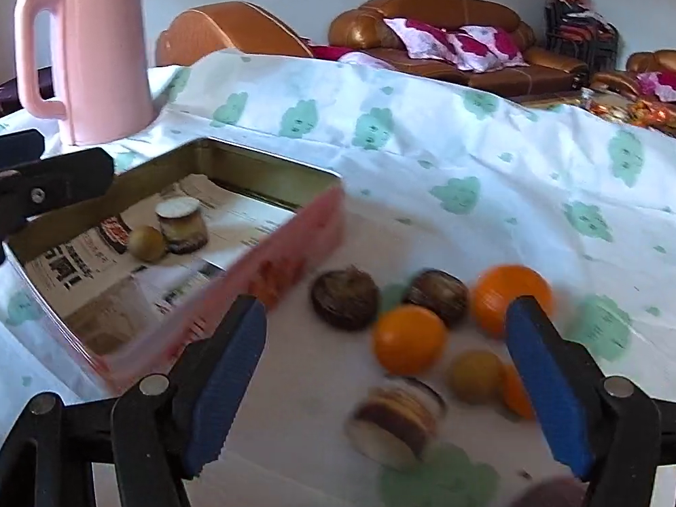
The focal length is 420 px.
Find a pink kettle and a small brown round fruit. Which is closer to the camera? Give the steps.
Pink kettle: pixel (97, 19), depth ≈ 36.5 cm
Small brown round fruit: pixel (433, 289), depth ≈ 22.7 cm
Comparison: 22.7 < 36.5
Closer to the camera: small brown round fruit
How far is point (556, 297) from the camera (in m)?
0.250
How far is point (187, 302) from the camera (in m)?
0.165
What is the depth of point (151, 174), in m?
0.291
